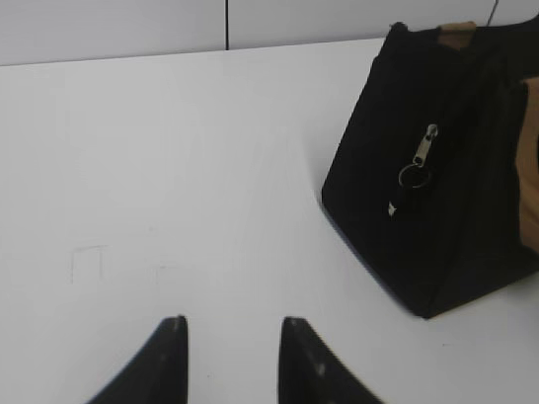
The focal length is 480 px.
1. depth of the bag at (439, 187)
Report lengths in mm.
310
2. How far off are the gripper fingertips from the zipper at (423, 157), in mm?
242
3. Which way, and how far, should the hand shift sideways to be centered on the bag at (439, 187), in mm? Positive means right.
134
